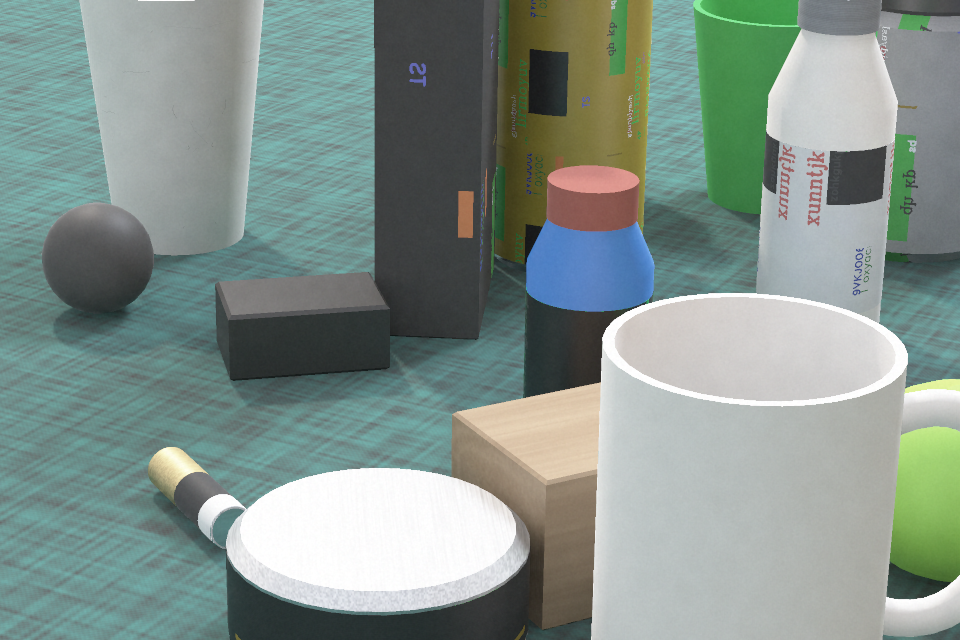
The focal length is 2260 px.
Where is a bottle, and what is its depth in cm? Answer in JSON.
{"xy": [829, 162], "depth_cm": 82.5}
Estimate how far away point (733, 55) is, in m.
0.98
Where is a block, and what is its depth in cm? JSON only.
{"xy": [302, 326], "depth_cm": 81.5}
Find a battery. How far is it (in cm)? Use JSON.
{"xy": [195, 493], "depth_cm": 70.1}
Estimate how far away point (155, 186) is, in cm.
92.9
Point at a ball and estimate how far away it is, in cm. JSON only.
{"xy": [97, 258], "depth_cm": 85.4}
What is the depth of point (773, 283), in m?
0.85
